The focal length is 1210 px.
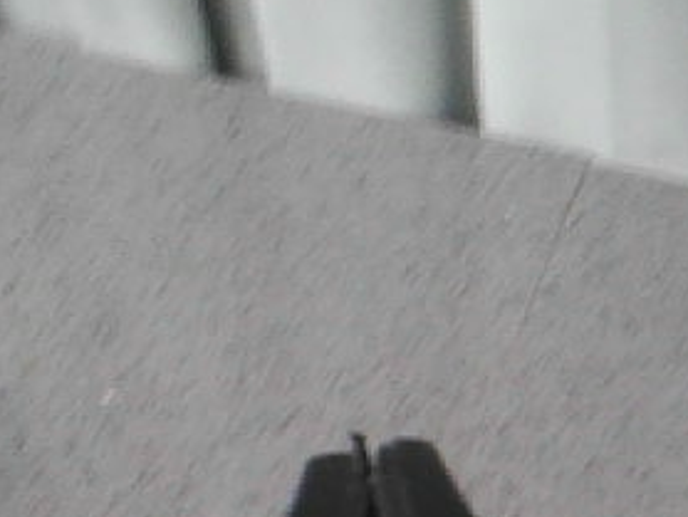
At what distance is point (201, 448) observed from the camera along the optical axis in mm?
492

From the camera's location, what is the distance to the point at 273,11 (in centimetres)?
60.5

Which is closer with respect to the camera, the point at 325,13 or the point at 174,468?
the point at 174,468

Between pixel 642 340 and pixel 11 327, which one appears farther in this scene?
pixel 11 327

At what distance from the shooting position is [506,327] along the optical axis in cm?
51.7

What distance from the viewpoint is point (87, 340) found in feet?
1.76

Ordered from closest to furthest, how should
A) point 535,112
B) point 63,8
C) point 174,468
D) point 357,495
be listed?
point 357,495
point 174,468
point 535,112
point 63,8

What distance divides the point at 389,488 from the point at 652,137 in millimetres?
481

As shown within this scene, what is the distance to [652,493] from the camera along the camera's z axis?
455 mm

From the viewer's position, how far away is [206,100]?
640 millimetres

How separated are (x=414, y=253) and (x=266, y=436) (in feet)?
0.37

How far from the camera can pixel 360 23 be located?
591mm

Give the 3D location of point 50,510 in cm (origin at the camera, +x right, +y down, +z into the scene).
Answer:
(-11.4, 9.8, 47.9)

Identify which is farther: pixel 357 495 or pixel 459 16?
pixel 459 16

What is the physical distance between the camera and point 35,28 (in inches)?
27.88

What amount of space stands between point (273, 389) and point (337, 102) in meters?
0.18

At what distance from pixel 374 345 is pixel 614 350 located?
10.1cm

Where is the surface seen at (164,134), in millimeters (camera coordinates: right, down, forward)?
(-93, -64, 626)

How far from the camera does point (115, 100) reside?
649 mm

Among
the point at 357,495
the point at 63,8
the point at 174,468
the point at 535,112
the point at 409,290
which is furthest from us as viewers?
the point at 63,8

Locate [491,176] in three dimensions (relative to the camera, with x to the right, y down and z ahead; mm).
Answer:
(71, -39, 578)

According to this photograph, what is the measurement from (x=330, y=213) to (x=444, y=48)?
0.344 feet

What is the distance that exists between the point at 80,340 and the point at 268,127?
0.15m
